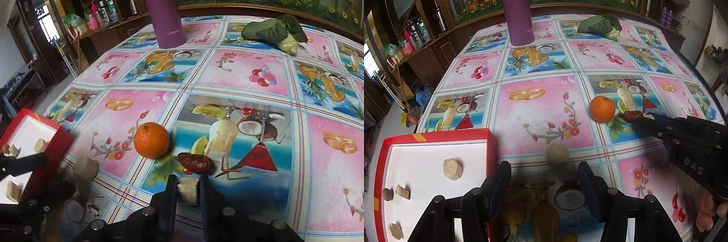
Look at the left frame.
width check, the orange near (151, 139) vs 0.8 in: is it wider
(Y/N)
Y

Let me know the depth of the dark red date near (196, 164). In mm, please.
133

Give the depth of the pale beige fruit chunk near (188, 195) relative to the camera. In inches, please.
4.3

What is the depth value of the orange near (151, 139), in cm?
13.7

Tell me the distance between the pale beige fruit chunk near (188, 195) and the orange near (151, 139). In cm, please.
5.6

